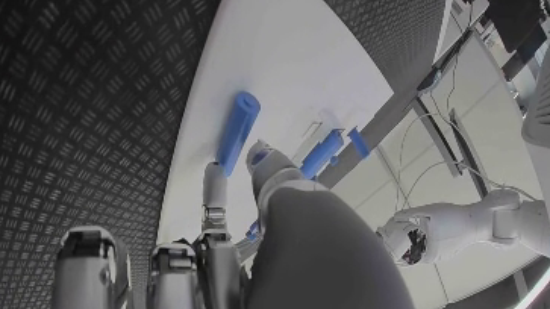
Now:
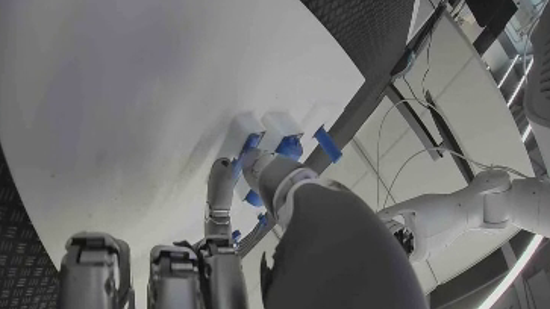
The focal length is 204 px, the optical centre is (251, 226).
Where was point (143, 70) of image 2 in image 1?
[275, 67]
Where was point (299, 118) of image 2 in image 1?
[341, 117]
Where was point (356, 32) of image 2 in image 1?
[390, 56]
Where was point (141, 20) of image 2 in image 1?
[285, 41]
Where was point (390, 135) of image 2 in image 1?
[413, 147]
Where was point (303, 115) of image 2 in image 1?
[344, 114]
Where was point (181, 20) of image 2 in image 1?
[300, 45]
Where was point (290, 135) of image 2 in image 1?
[336, 128]
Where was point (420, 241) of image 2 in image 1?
[432, 243]
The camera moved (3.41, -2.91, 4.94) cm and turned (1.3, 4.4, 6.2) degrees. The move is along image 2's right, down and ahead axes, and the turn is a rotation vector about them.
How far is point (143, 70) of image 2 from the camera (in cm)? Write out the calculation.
Same point in image 1: (275, 67)
Lens distortion: too large to triangulate
Estimated depth ≈ 5.5 cm
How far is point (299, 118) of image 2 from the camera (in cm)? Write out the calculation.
Same point in image 1: (341, 117)
Lens distortion: too large to triangulate
Estimated depth ≈ 18.5 cm
